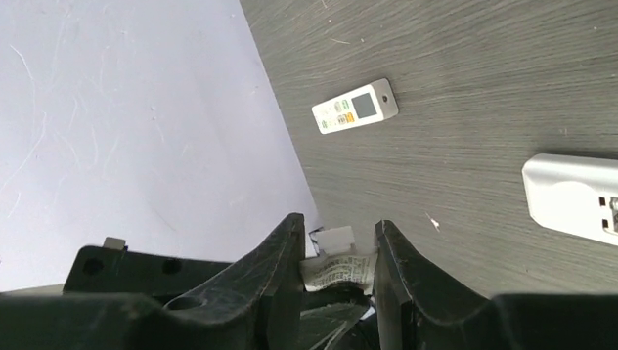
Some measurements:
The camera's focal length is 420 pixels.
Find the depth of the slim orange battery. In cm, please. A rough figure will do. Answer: I'd need a view that shows the slim orange battery, and this one doesn't.
For this image, determine the depth of the smaller remote. In cm, please. A rough figure will do. Answer: 41 centimetres
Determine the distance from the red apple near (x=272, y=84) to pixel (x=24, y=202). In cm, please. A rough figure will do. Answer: I can't see the red apple here.
